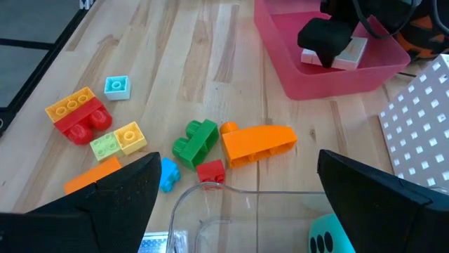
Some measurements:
> How big a vertical shift, in the end effector's frame, aims the gripper at the small red plastic block at 211,171? I need it in centimeters.
Looks like 9.2 cm down.
> Is the pointing axis of your fingers within 4 cm of the orange wedge-shaped plastic block at 253,143? True or false?
False.
> teleop check: sideways distance from claw to the green plastic block at 192,148? I need it in centimeters.
It comes to 5.0 cm left.
> Along the tool's pointing axis, how far past the tip is the small red plastic block at 211,171? I need it in centimeters.
It's 14.2 cm.
> Left of the end effector or right of it, where's the pink plastic tray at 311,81?
Right for the pink plastic tray.
> Ignoring left-right and up-down, how far ahead of the fingers along the approach axis is the orange wedge-shaped plastic block at 253,143? I need it in centimeters.
17.3 cm from the fingertips.
> By how much, and which way, is the small red plastic block at 211,171 off to the side of the gripper? I need it in centimeters.
Just about 2.5 cm left.
